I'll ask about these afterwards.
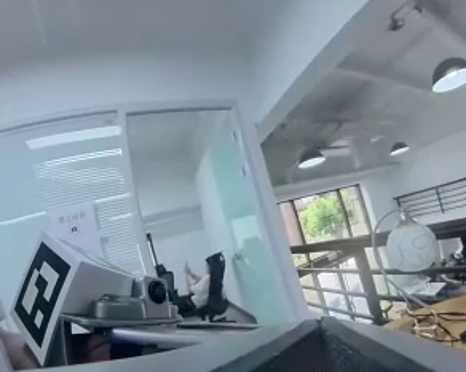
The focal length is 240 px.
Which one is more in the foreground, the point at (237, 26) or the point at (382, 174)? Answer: point at (237, 26)
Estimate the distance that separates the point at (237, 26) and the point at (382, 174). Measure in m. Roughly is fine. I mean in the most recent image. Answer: 4.7
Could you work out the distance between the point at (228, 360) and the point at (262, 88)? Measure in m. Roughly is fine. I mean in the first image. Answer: 2.3
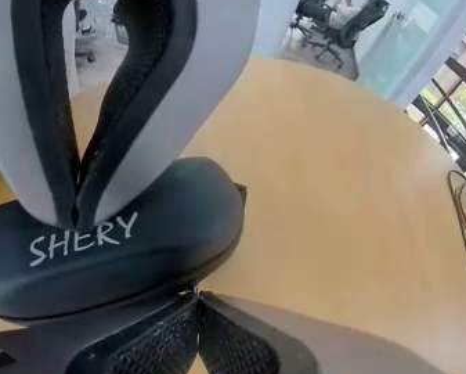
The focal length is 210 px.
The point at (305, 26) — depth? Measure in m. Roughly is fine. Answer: 2.4
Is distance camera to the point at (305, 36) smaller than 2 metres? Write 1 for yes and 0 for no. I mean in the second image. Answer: 0
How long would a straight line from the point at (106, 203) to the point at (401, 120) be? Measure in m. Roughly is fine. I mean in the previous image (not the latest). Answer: 5.5
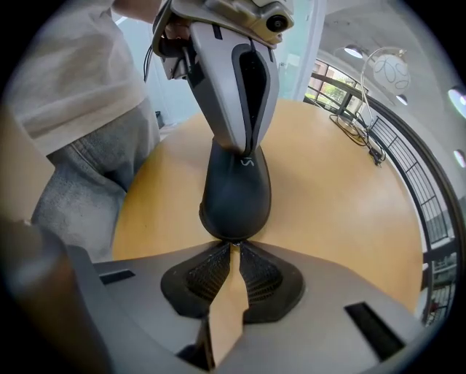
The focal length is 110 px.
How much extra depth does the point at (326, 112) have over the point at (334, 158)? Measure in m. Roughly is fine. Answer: 0.2
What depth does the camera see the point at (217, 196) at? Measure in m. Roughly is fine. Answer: 0.1
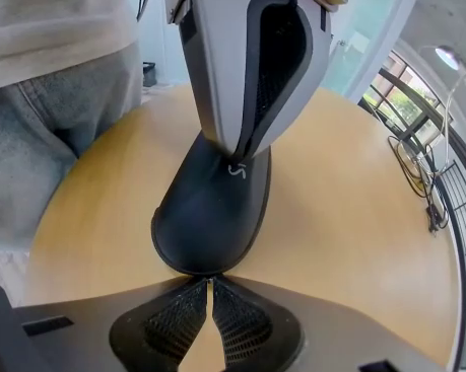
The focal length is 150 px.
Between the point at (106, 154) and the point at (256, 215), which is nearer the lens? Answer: point at (256, 215)
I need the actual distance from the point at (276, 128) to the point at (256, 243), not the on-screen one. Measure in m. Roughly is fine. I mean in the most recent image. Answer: 0.1
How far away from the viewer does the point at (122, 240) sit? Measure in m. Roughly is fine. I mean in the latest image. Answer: 0.1
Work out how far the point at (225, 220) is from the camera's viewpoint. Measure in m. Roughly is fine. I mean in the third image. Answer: 0.1
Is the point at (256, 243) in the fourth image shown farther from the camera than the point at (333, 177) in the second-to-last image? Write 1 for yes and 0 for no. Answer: 0
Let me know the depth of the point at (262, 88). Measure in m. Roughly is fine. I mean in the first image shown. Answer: 2.1
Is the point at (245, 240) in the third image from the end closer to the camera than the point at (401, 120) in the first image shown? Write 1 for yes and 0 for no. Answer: 1
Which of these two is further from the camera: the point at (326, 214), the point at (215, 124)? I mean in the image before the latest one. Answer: point at (326, 214)
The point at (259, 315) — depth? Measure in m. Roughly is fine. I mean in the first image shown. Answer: 2.5
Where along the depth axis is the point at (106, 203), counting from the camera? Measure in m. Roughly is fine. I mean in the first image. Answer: 1.8
